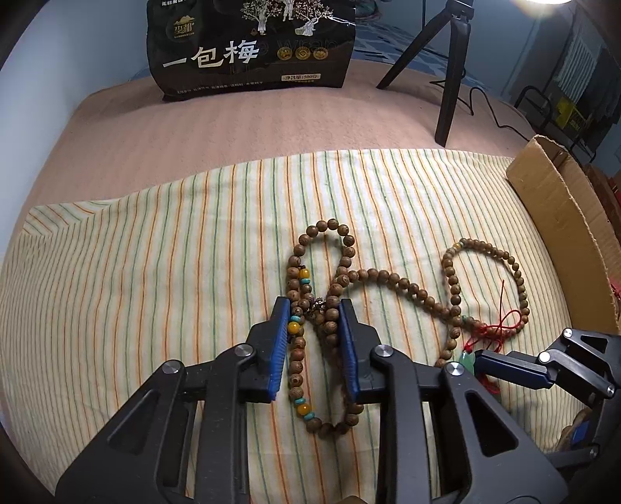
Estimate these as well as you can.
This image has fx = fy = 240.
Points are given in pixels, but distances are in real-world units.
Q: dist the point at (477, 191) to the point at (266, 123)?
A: roughly 20.6cm
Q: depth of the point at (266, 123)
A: roughly 20.0cm
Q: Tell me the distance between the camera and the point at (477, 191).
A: roughly 17.7cm
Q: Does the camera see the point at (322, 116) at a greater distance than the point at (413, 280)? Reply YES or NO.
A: YES
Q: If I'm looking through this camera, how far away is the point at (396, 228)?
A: roughly 14.8cm
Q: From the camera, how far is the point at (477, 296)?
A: roughly 12.8cm
